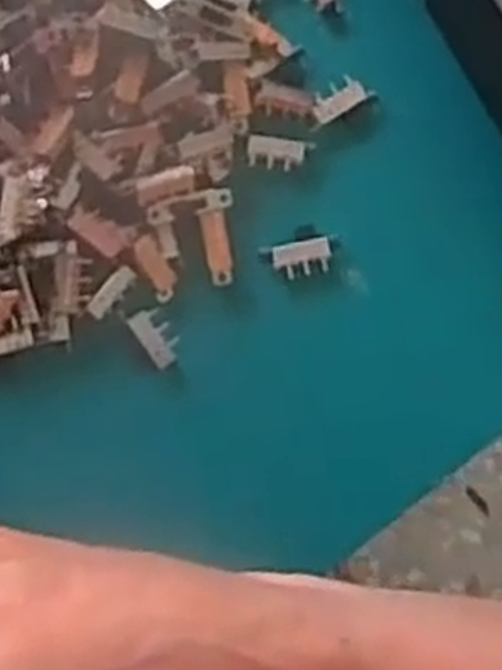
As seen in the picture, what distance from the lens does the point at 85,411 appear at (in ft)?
1.109

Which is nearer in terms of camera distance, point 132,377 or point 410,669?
point 410,669

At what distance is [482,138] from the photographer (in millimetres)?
345

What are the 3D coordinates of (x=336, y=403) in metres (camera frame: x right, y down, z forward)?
(0.024, 0.019, 0.347)

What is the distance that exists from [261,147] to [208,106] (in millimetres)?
20

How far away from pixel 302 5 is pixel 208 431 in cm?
12.4

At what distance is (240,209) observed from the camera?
33.6 centimetres

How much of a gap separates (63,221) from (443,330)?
11.1 cm

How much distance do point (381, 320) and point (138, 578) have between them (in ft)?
0.348

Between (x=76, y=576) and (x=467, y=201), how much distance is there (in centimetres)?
15.1

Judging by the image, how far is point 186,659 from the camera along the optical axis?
10.94 inches

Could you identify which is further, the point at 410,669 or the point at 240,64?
the point at 240,64

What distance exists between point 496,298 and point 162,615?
0.438ft

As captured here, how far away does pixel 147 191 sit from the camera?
1.063 feet

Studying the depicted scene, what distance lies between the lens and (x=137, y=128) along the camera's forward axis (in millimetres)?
323

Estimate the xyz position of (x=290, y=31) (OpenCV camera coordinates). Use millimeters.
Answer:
(12, -88, 343)

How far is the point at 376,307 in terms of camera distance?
345mm

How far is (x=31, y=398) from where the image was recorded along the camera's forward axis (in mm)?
336

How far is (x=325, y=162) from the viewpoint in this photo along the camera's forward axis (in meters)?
0.341

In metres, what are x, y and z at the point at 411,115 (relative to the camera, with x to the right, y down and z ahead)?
(0.046, -0.063, 0.343)
